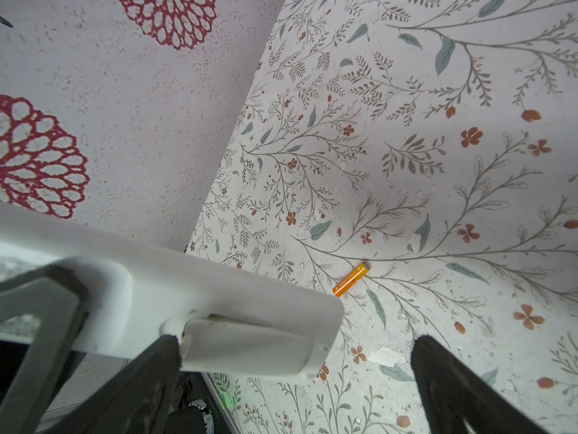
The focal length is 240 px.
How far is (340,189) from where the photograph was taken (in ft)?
0.93

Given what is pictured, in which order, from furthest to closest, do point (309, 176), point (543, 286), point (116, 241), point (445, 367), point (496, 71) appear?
point (309, 176), point (496, 71), point (543, 286), point (116, 241), point (445, 367)

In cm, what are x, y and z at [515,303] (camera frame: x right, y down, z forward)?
(15.9, 5.7, 16.5)

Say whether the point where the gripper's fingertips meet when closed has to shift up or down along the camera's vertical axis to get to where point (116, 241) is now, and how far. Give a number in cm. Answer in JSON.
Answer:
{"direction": "up", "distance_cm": 3.9}

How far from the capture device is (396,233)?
0.23 meters

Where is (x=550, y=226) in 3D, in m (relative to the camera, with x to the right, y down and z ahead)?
(0.182, 0.006, 0.161)

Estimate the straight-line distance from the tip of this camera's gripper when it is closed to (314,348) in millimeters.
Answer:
28

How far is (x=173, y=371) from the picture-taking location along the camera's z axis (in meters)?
0.09

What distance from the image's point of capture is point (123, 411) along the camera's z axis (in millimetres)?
69

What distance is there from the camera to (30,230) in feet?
0.29

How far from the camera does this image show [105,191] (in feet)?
1.46

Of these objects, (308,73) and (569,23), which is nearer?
(569,23)

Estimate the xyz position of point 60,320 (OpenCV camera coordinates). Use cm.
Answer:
(-8.0, 3.4, 8.9)

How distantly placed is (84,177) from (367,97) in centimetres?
46.5

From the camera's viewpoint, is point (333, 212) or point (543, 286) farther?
point (333, 212)

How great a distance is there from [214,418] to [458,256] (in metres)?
0.34

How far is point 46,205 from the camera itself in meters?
0.40

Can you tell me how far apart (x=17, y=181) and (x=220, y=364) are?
1.533 ft

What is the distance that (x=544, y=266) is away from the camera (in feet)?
0.52

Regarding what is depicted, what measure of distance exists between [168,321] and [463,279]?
8.12 inches

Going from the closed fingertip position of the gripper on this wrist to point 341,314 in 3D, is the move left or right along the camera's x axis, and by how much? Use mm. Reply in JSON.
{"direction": "right", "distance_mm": 25}

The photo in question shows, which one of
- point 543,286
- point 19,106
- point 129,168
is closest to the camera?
point 543,286

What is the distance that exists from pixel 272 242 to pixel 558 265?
272 mm

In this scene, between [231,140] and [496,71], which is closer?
[496,71]

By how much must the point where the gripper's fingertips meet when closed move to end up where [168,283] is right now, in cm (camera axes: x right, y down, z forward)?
(-5.1, -2.3, 0.4)

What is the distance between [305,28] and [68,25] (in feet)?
1.15

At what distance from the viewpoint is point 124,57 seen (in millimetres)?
404
